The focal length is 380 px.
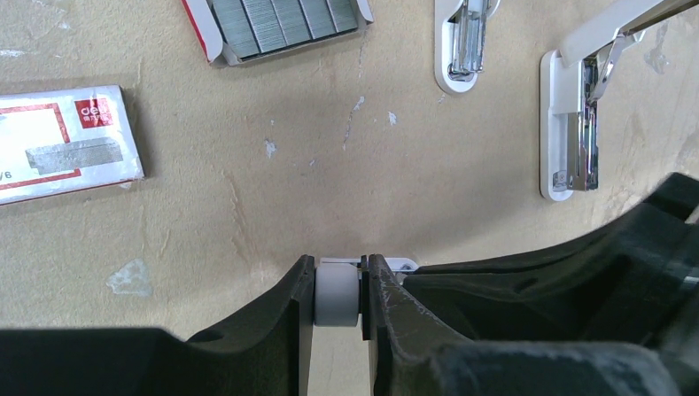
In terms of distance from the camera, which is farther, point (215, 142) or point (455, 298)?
point (215, 142)

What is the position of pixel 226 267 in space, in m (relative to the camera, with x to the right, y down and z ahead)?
(-0.059, 0.034, 0.187)

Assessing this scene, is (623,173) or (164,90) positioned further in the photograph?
(623,173)

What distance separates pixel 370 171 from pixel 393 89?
1.87 inches

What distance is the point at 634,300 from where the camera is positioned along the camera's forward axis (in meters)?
0.081

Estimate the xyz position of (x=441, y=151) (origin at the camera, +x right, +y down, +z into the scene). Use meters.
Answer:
(0.057, -0.029, 0.232)

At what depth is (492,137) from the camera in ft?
0.812

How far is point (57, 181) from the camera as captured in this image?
14.2cm

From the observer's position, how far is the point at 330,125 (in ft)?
0.657

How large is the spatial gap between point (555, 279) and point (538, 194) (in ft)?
0.593

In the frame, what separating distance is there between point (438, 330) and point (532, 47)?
0.800 feet

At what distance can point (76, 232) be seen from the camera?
16.0 cm

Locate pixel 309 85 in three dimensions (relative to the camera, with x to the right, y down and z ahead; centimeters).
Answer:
(-2.0, -5.7, 19.3)

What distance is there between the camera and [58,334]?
3.4 centimetres

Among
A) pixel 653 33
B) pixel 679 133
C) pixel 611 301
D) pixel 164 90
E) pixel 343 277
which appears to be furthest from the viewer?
pixel 679 133

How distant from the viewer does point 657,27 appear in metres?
0.311

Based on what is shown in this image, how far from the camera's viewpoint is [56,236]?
157 mm

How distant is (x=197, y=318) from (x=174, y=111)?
0.317 ft

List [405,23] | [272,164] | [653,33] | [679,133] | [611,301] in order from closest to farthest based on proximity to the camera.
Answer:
[611,301], [272,164], [405,23], [653,33], [679,133]

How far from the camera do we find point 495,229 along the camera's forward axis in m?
0.258

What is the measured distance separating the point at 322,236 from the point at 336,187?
27mm

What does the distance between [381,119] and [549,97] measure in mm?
128

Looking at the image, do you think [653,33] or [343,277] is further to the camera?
[653,33]
